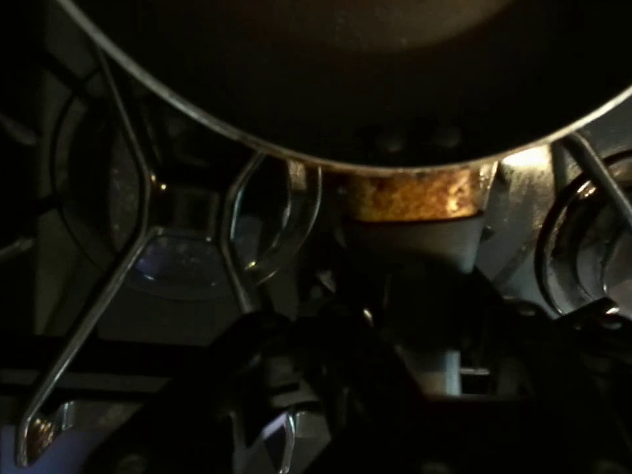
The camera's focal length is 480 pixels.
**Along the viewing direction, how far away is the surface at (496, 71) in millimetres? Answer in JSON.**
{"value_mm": 158}

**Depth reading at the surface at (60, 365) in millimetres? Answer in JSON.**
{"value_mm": 168}

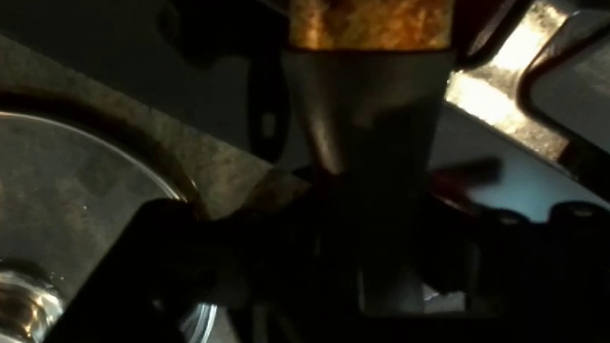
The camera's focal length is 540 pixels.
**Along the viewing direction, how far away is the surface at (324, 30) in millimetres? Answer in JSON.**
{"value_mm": 136}

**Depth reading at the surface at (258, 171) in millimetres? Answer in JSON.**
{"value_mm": 257}

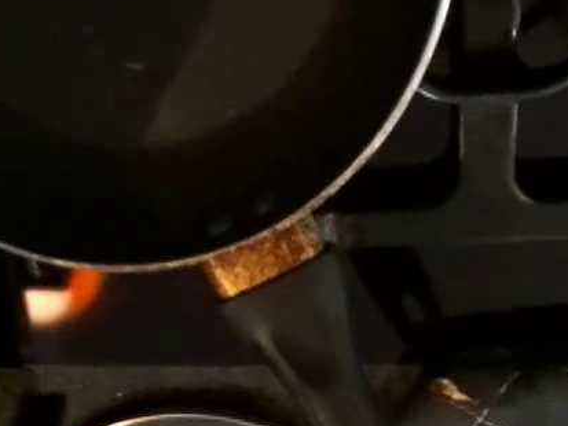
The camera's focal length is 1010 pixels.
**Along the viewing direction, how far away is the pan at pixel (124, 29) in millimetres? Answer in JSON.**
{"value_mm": 344}

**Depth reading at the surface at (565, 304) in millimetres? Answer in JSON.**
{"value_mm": 419}

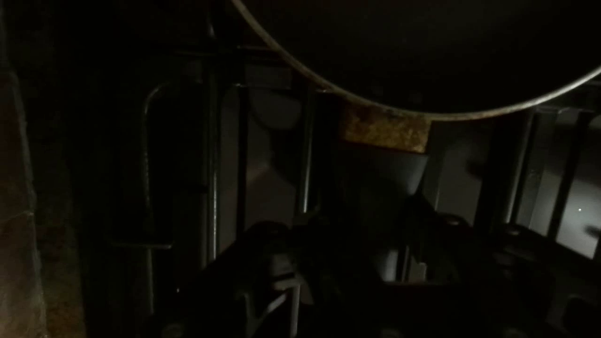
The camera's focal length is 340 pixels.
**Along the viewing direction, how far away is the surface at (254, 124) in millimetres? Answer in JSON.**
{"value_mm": 217}

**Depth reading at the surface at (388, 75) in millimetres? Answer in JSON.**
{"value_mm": 160}

